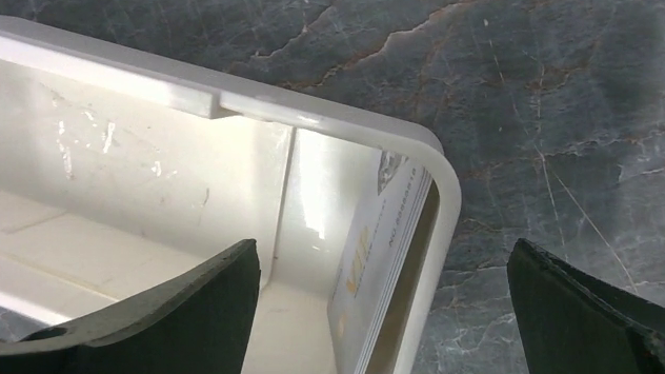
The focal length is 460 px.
gap between jaw tips and the pale VIP credit card? Answer in centimetres. No need to be exact. Answer in JSON.
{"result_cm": 2}

